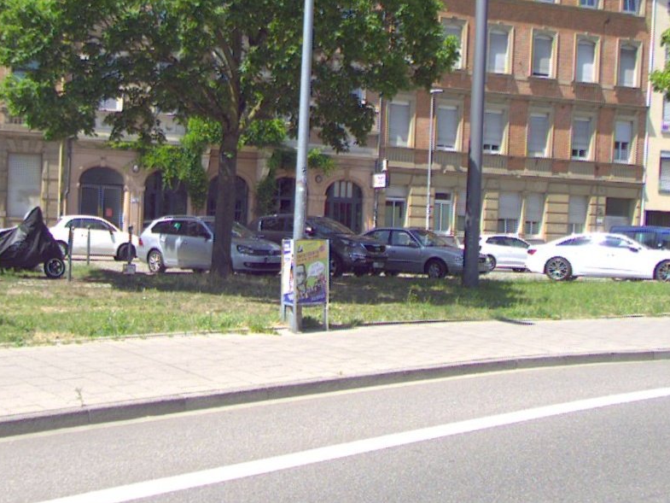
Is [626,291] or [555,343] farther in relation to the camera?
[626,291]

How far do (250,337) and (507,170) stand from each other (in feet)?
98.2

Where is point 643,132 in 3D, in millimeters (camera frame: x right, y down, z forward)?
(13985, -5280, 42377)

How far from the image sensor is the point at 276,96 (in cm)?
2101

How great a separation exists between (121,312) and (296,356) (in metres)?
3.64

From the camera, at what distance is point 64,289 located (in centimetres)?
1459

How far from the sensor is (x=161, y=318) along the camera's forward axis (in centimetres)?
1142

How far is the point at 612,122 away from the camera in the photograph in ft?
136

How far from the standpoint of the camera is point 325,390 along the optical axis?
864 cm

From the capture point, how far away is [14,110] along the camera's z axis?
1575 centimetres

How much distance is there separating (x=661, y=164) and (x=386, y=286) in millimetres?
28285

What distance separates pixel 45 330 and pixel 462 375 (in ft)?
16.5

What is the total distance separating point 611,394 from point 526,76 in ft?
105

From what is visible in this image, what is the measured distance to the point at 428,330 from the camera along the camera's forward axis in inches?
496

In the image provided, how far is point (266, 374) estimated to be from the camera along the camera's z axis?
28.3 feet

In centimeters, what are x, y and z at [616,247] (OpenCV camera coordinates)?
(792, -10, 2622)

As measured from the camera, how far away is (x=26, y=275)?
16380mm

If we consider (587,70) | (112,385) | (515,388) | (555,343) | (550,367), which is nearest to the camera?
(112,385)

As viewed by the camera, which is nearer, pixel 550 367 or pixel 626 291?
pixel 550 367

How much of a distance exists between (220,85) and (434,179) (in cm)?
1828

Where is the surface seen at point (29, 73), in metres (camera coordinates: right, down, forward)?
(-5.44, -3.08, 14.50)

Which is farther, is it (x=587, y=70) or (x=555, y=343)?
(x=587, y=70)

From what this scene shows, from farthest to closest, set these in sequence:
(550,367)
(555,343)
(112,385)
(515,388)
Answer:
1. (555,343)
2. (550,367)
3. (515,388)
4. (112,385)
